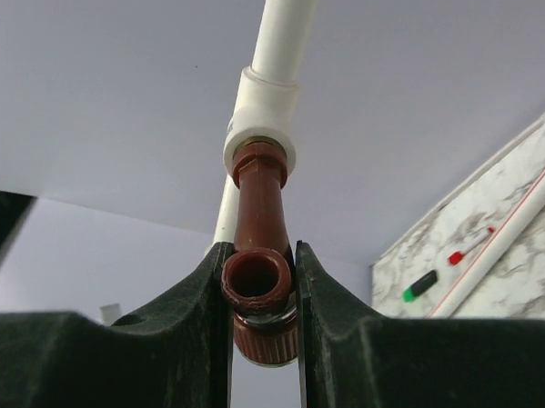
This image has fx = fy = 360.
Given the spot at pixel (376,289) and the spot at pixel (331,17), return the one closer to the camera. The spot at pixel (331,17).
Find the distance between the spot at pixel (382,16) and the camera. 42.7cm.
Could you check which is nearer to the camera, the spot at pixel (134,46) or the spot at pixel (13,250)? The spot at pixel (134,46).
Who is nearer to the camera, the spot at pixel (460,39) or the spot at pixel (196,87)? The spot at pixel (460,39).
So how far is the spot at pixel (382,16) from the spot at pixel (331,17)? 6.1cm.
